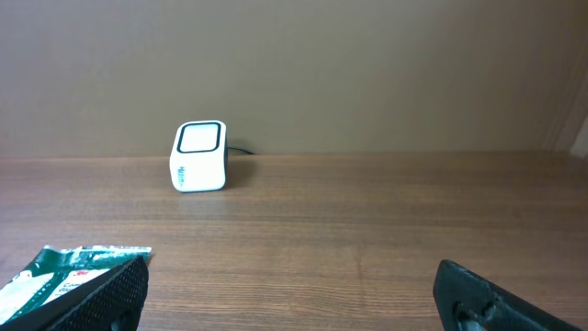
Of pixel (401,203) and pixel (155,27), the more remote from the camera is pixel (155,27).
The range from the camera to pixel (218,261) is 35.8 cm.
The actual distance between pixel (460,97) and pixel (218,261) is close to 52.7 cm.
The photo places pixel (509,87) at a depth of 55.9 cm.
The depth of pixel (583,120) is 58.0 cm.
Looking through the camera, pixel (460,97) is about 57.1 cm away.
